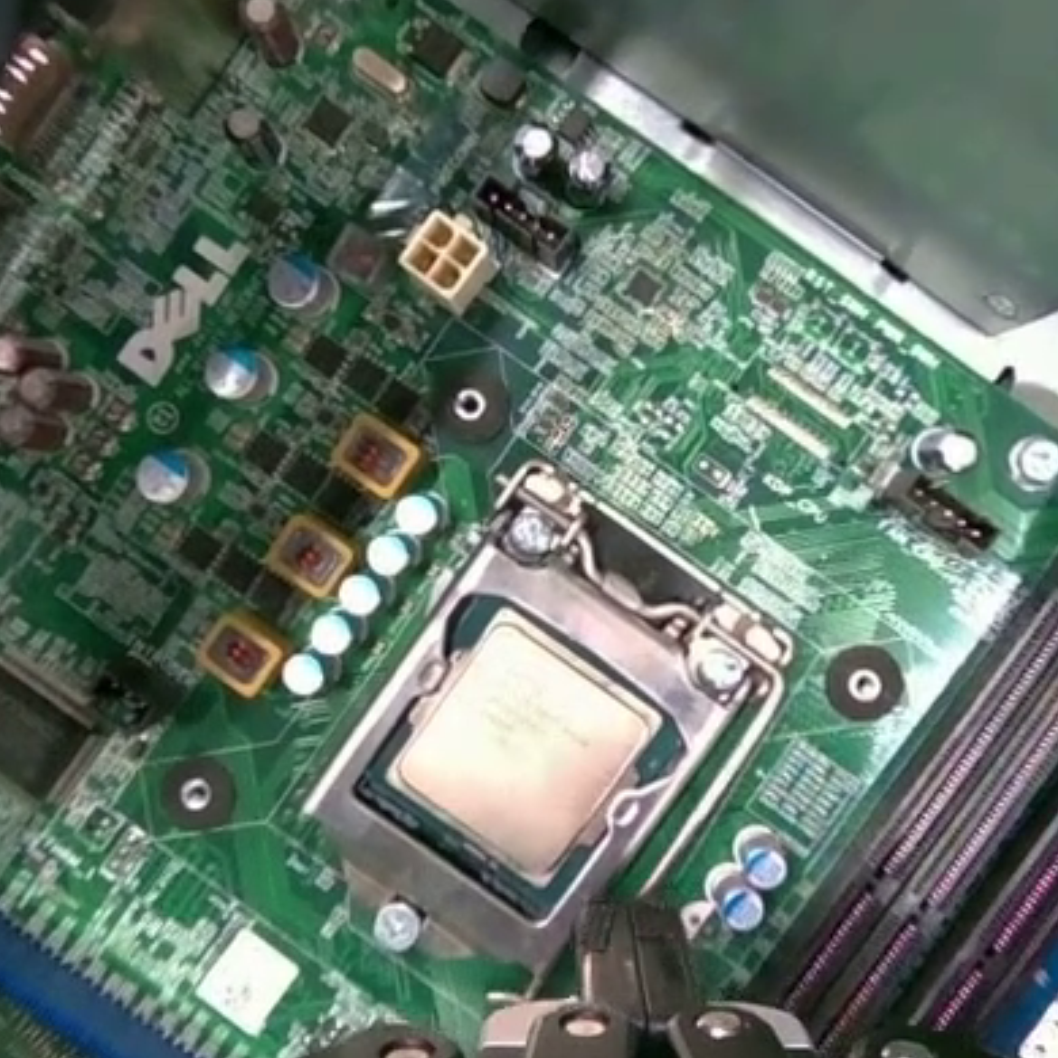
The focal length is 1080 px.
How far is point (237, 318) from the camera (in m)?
0.171
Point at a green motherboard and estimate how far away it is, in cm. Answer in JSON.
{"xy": [36, 684], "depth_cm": 16.9}
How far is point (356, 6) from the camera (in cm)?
17.0
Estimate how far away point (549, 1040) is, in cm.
10.5
